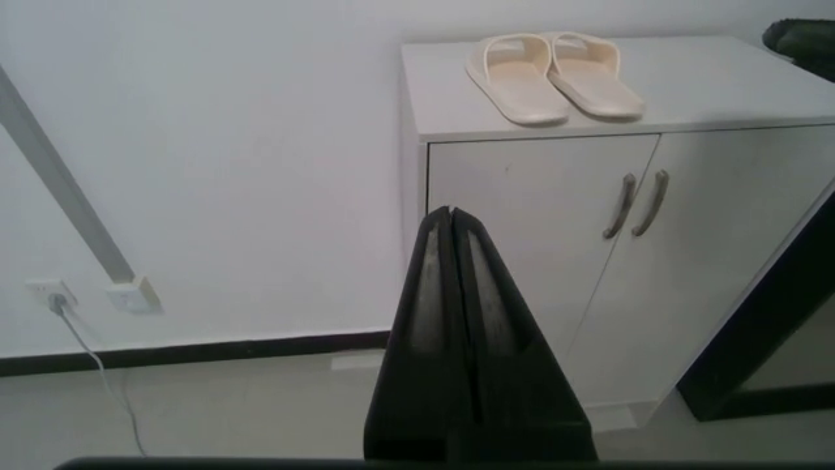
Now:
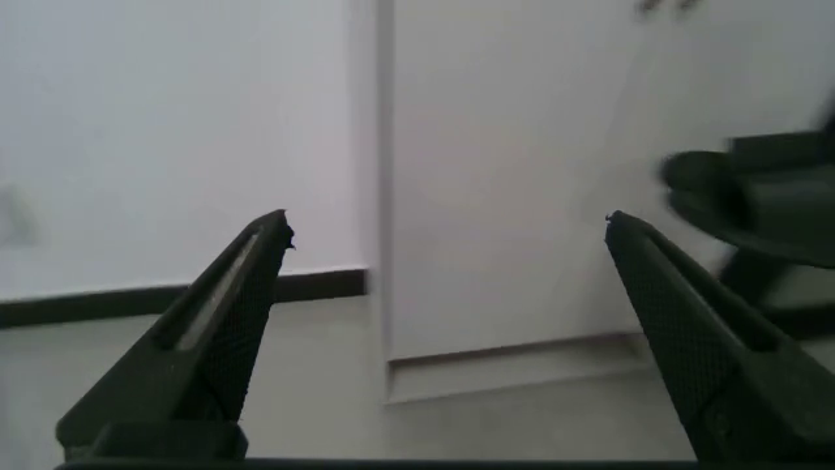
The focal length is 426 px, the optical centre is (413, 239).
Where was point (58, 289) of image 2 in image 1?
[174, 339]
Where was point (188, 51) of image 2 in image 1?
[283, 197]
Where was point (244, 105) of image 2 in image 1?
[320, 228]
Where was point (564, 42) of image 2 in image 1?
[552, 266]
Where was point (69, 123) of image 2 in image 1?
[196, 240]
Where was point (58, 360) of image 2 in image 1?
[174, 391]
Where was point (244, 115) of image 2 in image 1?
[320, 234]
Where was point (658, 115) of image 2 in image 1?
[622, 296]
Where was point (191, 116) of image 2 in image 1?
[281, 236]
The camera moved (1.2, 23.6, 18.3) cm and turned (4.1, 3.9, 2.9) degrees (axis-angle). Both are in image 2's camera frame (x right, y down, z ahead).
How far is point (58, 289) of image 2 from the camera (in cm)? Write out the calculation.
In image 1: (174, 339)
Lens distortion: small
With the camera's turn undone = (174, 339) rotated by (-4.1, -3.9, -2.9) degrees = (135, 390)
Disparity in y = 390 - 289 = 101 px
Pixels from centre = 390 - 239 = 151 px
Depth = (focal length · move down - pixels from centre · move ahead) / disparity = (426 · 23.6 - 151 · 18.3) / 101 = (10053.6 - 2763.3) / 101 = 7290.3 / 101 = 72.2 cm
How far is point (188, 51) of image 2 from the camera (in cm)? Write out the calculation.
In image 1: (283, 197)
Lens distortion: small
With the camera's turn undone = (283, 197) rotated by (-4.1, -3.9, -2.9) degrees = (250, 234)
Disparity in y = 234 - 51 = 183 px
Pixels from centre = 234 - 239 = -5 px
Depth = (focal length · move down - pixels from centre · move ahead) / disparity = (426 · 23.6 - (-5) · 18.3) / 183 = (10053.6 - (-91.5)) / 183 = 10145.1 / 183 = 55.4 cm
